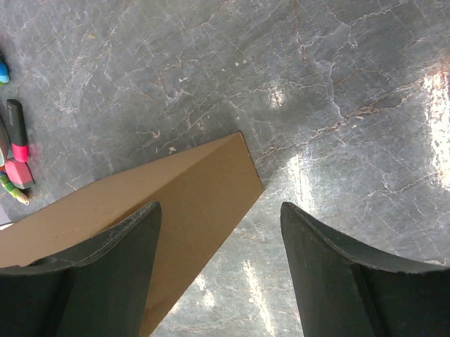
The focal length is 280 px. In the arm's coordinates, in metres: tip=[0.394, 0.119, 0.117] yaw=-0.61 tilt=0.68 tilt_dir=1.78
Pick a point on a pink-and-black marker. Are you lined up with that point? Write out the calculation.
Pink-and-black marker: pixel (16, 130)
Going straight down, the gripper lands at: (283, 149)
Offset right in the image ≈ -0.425 m
Offset up in the image ≈ -0.037 m (measured parallel to the ground, though from here the point appears above the landing spot)
Image right, in the arm's axes = (cos(yaw), sin(yaw)) = (cos(-0.61), sin(-0.61)) = (0.820, -0.573)
Image up, in the arm's axes = (-sin(yaw), cos(yaw)) = (0.573, 0.820)
Move = offset right * image right + offset up * image up = -0.425 * (0.820, -0.573) + (-0.037) * (0.573, 0.820) = (-0.370, 0.213) m
New position = tip + move = (0.394, 0.119) + (-0.370, 0.213) = (0.024, 0.332) m
Distance to move = sqrt((-0.370)^2 + 0.213^2) = 0.427 m
Lined up (within 0.02 m)? 0.427 >= 0.02, so no
